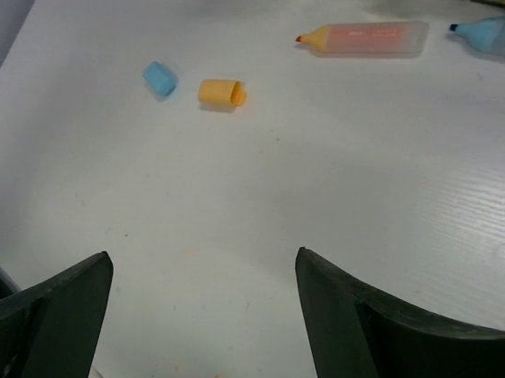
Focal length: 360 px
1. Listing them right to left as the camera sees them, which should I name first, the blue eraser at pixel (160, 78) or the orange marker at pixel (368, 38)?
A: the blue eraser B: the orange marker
B
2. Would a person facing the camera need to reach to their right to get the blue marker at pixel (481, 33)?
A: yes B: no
B
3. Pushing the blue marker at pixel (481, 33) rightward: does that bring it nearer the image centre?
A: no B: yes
A
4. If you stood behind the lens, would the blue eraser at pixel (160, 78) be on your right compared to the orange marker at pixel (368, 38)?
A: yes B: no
B
